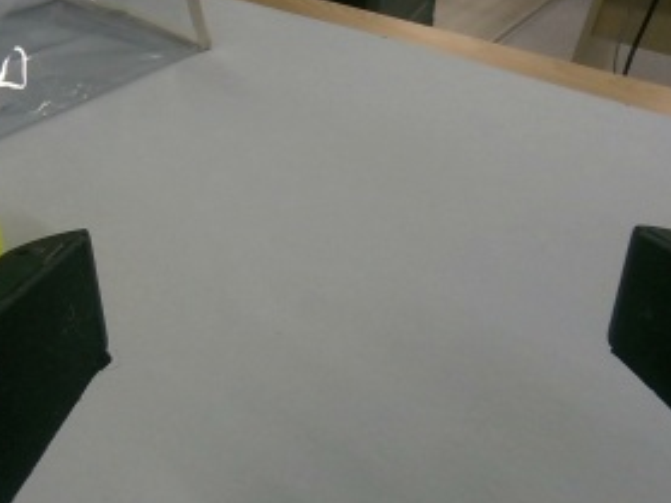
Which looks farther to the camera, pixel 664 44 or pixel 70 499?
pixel 664 44

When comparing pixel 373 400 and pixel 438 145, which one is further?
pixel 438 145

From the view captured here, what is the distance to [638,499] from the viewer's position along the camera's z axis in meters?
0.174

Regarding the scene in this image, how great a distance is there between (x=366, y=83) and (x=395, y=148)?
0.091m

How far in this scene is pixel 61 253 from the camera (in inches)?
3.04

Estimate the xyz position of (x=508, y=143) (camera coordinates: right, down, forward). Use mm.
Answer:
(109, -68, 335)

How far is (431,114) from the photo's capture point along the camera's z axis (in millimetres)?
360

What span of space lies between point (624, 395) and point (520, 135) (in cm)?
19.0

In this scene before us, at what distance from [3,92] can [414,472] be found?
0.383 meters

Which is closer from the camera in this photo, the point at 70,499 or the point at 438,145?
the point at 70,499

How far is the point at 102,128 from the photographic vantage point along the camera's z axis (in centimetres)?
34.2

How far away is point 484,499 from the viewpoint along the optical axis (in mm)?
173

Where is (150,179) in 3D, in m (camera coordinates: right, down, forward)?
(-0.108, -0.042, 0.301)

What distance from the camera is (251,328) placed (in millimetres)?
223

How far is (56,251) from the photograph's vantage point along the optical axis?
0.078 m

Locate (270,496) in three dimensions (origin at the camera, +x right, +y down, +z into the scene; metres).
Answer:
(-0.022, 0.082, 0.172)

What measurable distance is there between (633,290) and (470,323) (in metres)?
0.144

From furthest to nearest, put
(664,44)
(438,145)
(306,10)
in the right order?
(664,44) → (306,10) → (438,145)

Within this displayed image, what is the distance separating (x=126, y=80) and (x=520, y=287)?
0.319 m

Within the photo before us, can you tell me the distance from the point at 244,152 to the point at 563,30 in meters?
2.336

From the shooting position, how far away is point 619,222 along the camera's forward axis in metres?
0.279

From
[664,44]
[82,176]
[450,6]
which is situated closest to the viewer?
[82,176]

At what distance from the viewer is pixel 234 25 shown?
18.58 inches
